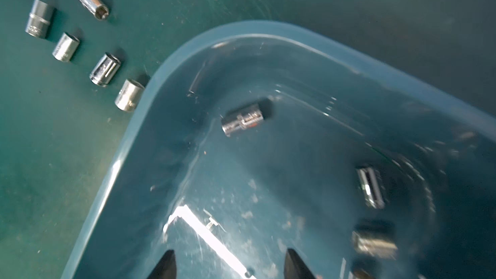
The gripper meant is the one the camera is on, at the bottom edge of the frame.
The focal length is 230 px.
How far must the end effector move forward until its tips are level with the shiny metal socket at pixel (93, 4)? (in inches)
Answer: It's 4.8 inches.
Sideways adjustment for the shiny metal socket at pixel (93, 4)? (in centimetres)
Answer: I'd say 9.4 centimetres to the left.
